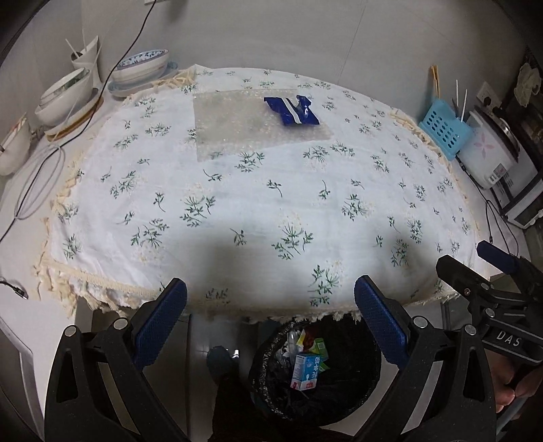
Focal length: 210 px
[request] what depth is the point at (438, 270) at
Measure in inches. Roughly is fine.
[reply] 5
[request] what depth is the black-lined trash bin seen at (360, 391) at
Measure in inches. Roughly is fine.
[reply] 13
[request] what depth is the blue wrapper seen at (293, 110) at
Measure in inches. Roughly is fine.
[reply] 13
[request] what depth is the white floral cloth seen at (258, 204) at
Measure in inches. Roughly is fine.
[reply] 10
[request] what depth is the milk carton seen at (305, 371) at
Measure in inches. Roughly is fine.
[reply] 18
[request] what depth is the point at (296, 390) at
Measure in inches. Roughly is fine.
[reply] 17
